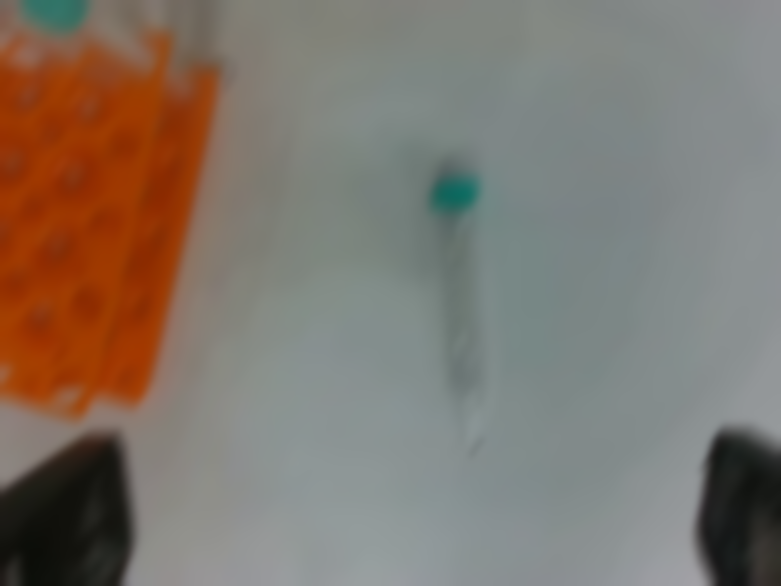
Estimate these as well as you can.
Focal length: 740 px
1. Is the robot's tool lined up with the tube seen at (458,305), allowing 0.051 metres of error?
nope
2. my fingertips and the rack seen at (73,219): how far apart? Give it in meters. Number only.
0.261
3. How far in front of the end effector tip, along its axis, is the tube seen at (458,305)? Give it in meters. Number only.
0.223
